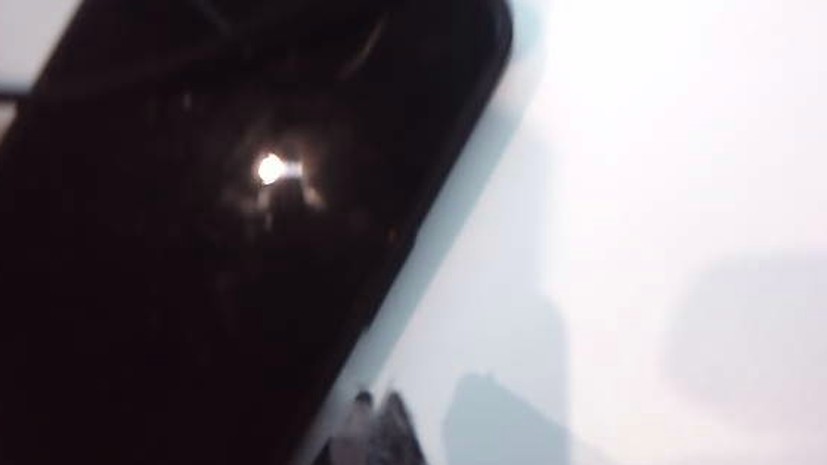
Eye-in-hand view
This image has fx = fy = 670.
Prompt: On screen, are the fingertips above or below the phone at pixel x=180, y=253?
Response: below

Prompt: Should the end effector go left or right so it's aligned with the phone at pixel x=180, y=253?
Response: left

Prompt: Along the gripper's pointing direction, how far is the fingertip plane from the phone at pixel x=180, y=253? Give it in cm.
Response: about 3.5 cm

